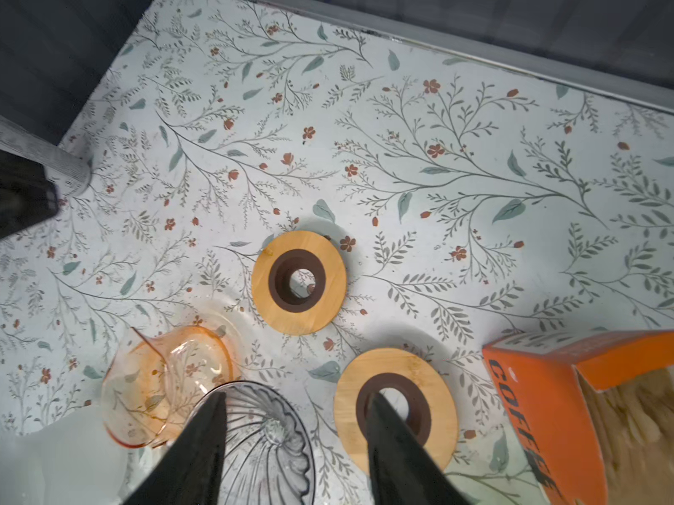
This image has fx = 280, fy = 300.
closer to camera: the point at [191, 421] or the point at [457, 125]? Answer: The point at [191, 421]
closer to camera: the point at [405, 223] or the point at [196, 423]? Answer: The point at [196, 423]
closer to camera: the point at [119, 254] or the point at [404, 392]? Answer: The point at [404, 392]
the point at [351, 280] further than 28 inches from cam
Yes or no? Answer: No
